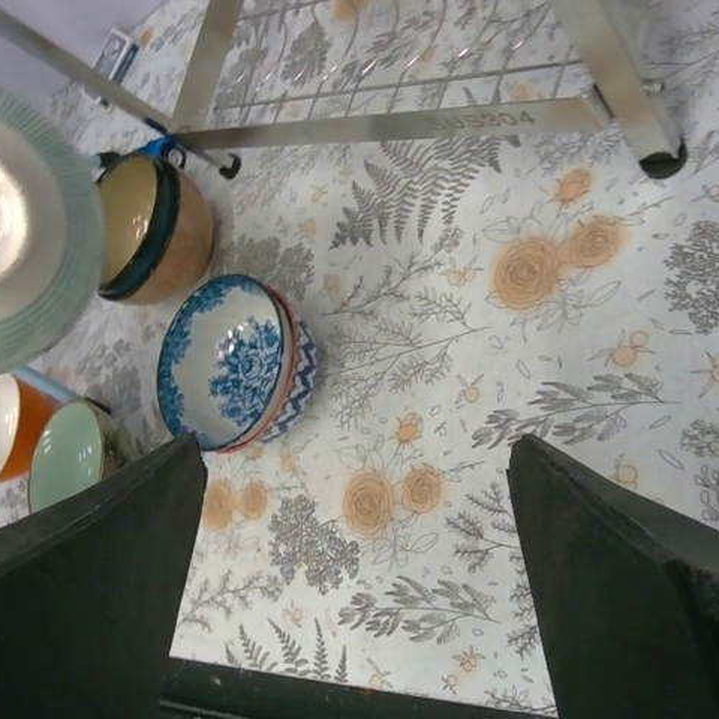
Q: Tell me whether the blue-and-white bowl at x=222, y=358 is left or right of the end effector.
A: It's left for the blue-and-white bowl at x=222, y=358.
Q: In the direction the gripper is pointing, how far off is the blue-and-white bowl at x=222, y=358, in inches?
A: The blue-and-white bowl at x=222, y=358 is 9.0 inches ahead.
